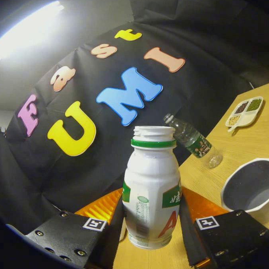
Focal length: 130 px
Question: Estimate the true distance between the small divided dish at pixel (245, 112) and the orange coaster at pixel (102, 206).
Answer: About 48.2 cm.

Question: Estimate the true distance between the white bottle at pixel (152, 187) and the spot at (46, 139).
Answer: About 93.7 cm.

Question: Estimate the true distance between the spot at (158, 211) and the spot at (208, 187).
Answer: About 22.9 cm.

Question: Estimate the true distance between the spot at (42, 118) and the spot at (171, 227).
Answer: About 105.0 cm.

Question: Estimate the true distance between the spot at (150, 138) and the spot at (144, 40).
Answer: About 115.8 cm.

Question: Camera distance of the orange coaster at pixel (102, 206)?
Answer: About 9.4 cm.

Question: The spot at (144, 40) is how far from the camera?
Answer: About 81.1 cm.

